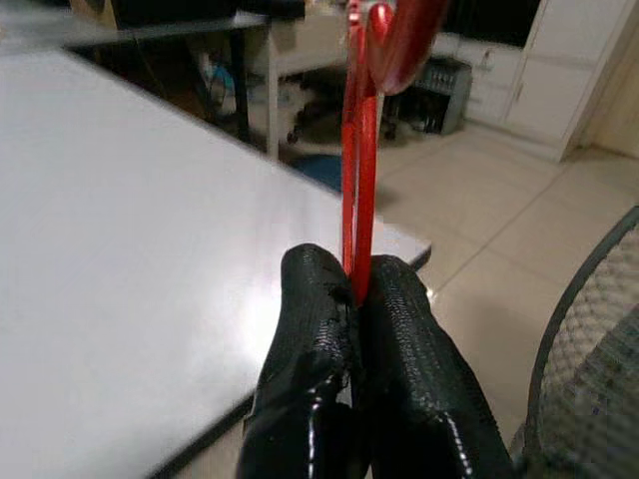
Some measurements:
From where the picture was taken, the point at column 237, row 190 is about 13.1 inches away.
From where the picture was taken, the point at column 249, row 219 is about 11.8 inches away.
From where the picture was taken, the point at column 130, row 373 is about 7.5 inches away.
From where the picture was taken, the point at column 574, row 371 is about 11.2 inches away.
From where the picture was taken, the point at column 304, row 188 is about 13.4 inches away.
